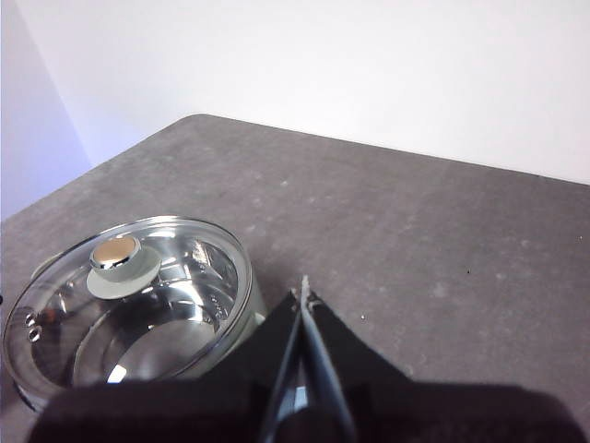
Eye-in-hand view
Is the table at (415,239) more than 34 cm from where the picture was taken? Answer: Yes.
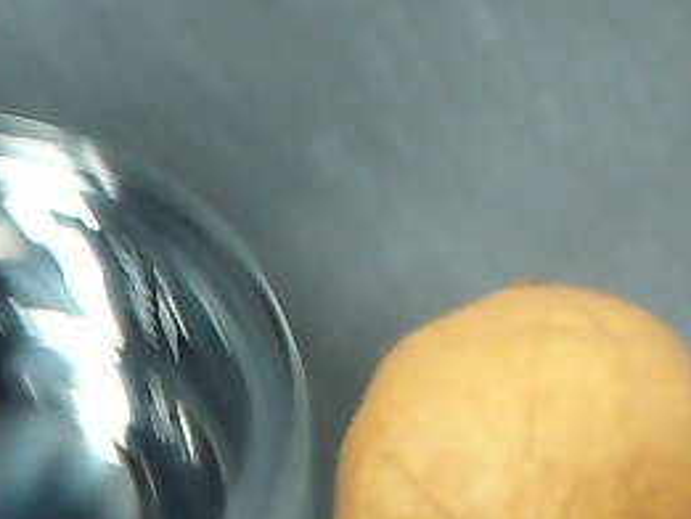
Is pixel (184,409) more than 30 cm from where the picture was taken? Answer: Yes.
